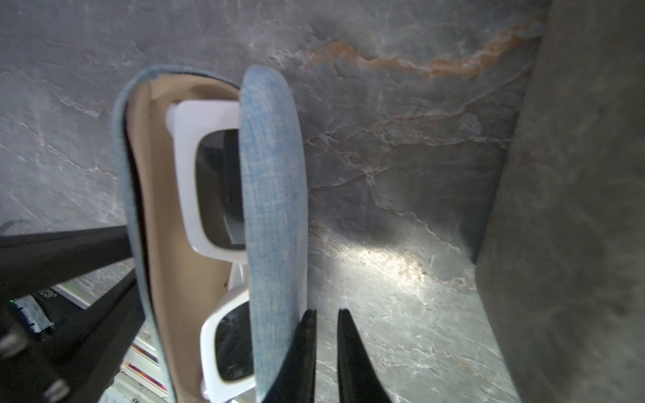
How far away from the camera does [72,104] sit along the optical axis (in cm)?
14.2

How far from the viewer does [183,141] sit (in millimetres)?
80

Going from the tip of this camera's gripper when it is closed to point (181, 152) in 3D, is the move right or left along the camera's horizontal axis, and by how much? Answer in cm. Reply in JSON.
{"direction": "left", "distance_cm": 5.1}

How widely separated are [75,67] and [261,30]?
0.123 meters

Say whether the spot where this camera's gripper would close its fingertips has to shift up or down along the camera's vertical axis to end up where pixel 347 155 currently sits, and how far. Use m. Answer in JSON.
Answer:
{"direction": "up", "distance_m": 0.069}

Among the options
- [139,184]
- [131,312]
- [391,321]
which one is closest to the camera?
[139,184]

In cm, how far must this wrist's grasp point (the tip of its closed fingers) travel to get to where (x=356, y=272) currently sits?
3.9

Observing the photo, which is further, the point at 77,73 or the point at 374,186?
the point at 77,73

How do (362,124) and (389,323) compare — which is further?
(389,323)

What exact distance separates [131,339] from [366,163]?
13.1cm

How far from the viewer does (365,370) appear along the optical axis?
2.50 inches

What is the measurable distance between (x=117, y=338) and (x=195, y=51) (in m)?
0.129

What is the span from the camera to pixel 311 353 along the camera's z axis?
7.1cm

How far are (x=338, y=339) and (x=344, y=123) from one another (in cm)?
8.6

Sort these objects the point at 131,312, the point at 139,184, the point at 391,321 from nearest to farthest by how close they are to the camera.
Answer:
1. the point at 139,184
2. the point at 131,312
3. the point at 391,321

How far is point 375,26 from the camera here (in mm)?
95

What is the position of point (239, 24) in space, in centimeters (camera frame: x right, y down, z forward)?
(-4.0, -7.6, 10.7)

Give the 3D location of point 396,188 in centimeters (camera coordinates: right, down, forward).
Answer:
(3.6, -0.4, 11.1)

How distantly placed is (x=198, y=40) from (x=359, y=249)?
0.427ft

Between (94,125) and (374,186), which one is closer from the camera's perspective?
(374,186)

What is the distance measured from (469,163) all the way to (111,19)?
0.641 ft

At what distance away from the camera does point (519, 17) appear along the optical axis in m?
0.084

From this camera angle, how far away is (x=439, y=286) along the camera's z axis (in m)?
0.119

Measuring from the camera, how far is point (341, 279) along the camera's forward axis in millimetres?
131

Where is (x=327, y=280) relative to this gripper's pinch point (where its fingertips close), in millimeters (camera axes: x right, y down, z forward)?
(2, -4, 38)

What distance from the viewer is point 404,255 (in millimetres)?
119

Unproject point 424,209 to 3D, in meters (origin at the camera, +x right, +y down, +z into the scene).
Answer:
(0.049, 0.006, 0.110)
